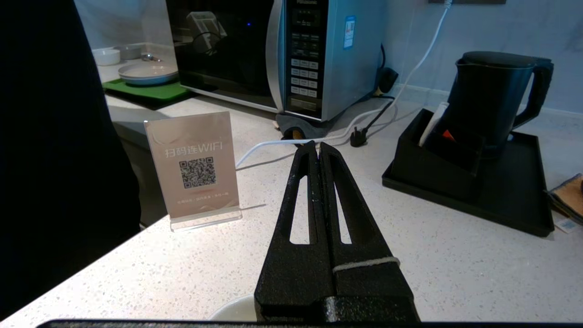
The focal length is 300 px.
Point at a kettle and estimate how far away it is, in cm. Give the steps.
Position in the image: (490, 83)
Endpoints: (482, 156), (507, 53)
Size in pixels = sqrt((507 - 482)^2 + (156 - 53)^2) = 106 px
True size: about 19.0 cm
Depth = focal length * true size / size in pixels = 300 * 19.0 / 106 = 53.8 cm
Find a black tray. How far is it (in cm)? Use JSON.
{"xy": [511, 202], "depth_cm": 46.8}
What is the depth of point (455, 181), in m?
0.437
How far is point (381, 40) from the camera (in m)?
0.827
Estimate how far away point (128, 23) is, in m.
1.387
